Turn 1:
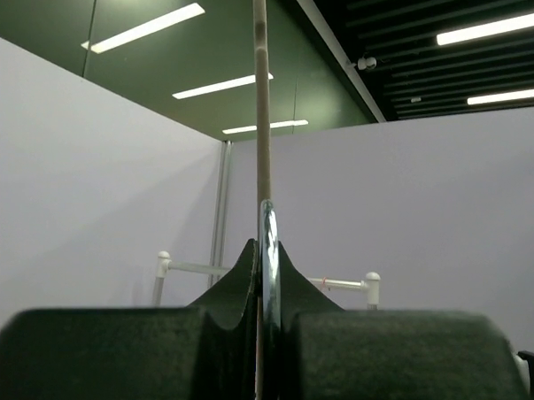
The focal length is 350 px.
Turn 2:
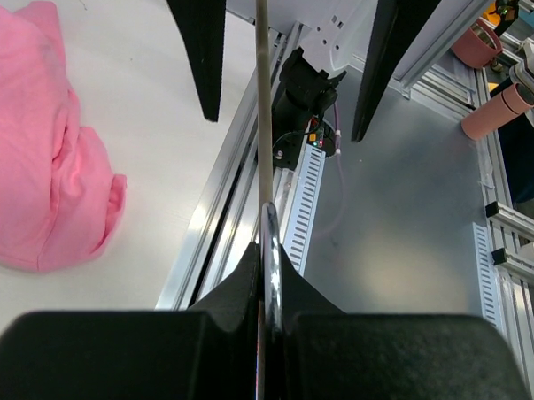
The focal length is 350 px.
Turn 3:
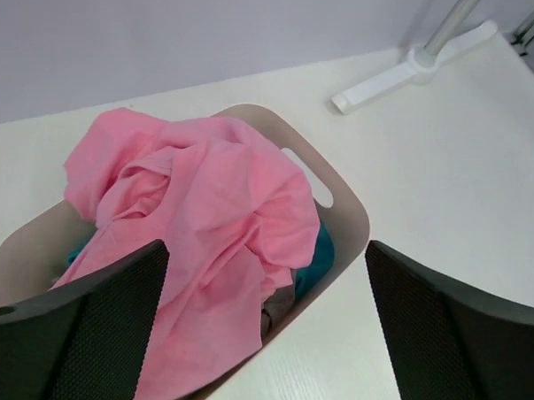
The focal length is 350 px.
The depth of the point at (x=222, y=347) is 25 centimeters.
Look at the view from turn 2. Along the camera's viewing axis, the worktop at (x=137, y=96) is 53 centimeters out.
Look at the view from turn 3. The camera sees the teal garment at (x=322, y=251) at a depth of 40 centimeters.
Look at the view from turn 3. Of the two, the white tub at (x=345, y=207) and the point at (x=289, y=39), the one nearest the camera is the white tub at (x=345, y=207).
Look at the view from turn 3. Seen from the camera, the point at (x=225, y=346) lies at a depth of 25 centimeters.
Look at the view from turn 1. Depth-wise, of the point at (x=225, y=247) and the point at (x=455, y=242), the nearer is the point at (x=455, y=242).
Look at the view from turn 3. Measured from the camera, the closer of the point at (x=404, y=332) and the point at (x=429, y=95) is the point at (x=404, y=332).
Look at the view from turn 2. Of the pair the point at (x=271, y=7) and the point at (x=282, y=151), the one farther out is the point at (x=271, y=7).
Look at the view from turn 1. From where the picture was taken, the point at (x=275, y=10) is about 216 centimeters away.
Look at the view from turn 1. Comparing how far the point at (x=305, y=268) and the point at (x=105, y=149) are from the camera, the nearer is the point at (x=105, y=149).
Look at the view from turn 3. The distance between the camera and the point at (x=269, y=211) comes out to 28 centimeters.
